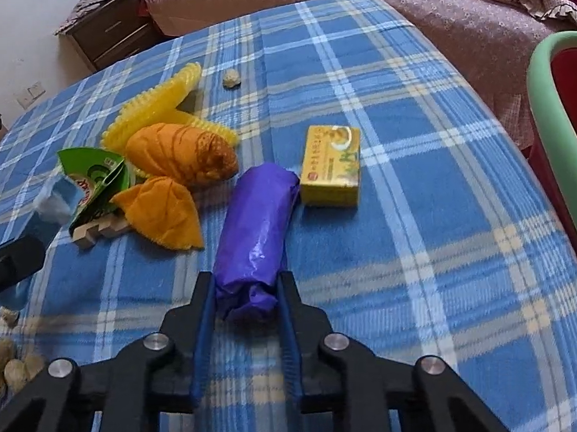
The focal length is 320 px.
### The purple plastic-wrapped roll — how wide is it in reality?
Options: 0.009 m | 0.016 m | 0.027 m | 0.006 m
0.027 m

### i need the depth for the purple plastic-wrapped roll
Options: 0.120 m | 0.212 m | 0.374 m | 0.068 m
0.120 m

